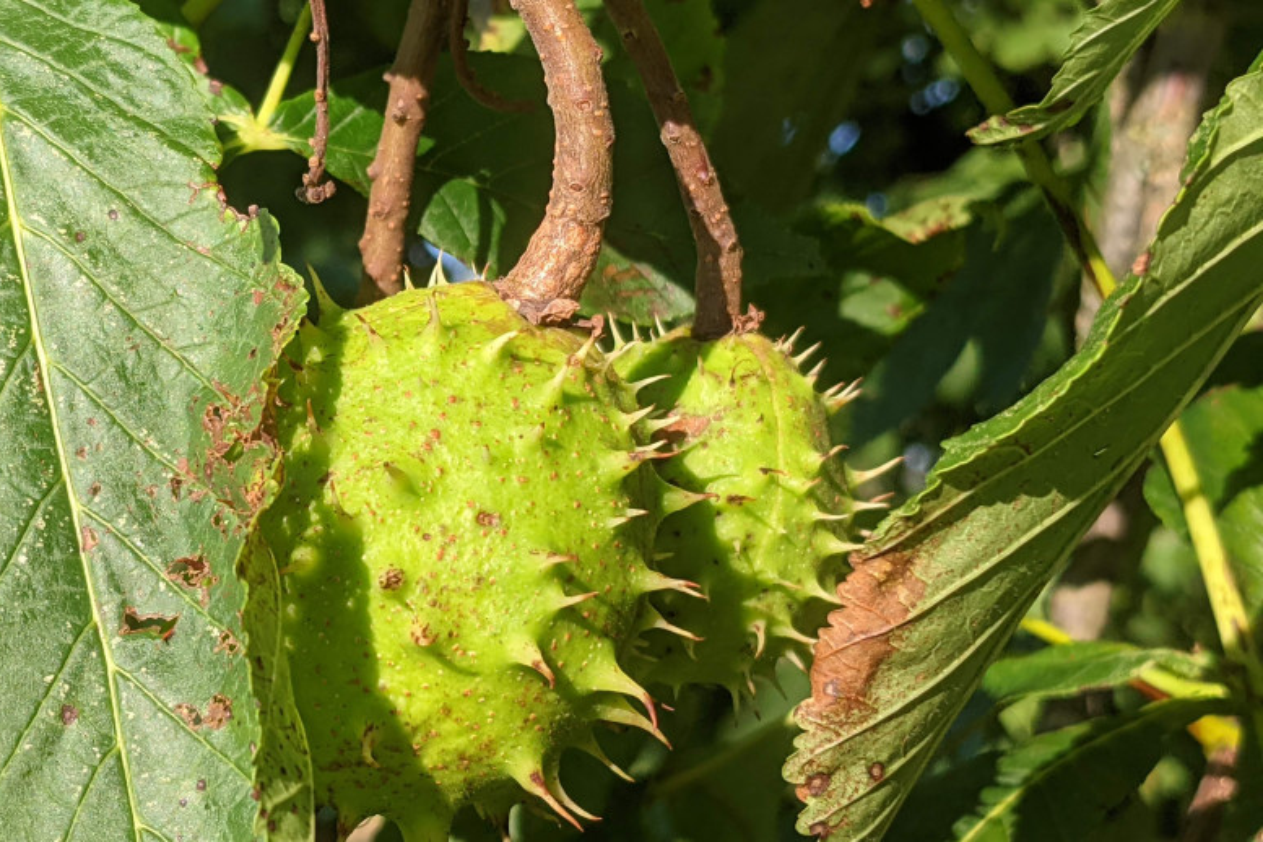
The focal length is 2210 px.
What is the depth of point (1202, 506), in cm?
35.9
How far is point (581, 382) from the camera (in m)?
0.268
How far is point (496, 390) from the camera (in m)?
0.264
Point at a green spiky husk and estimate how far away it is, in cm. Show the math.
Position in the image: (745, 506)
Endpoints: (735, 337), (751, 691)
Apparent size = √((751 − 735)² + (691 − 337)²) = 354 px
True size ≈ 4.7 cm
Distance from the camera = focal length × true size ÷ apparent size = 2210 × 4.7 ÷ 354 = 29.3 cm
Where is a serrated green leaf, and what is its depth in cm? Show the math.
Position in the image: (1078, 668)
Endpoints: (982, 680), (1193, 659)
Apparent size = √((1193 − 982)² + (680 − 659)²) = 212 px
True size ≈ 3.5 cm
Distance from the camera = focal length × true size ÷ apparent size = 2210 × 3.5 ÷ 212 = 36.5 cm
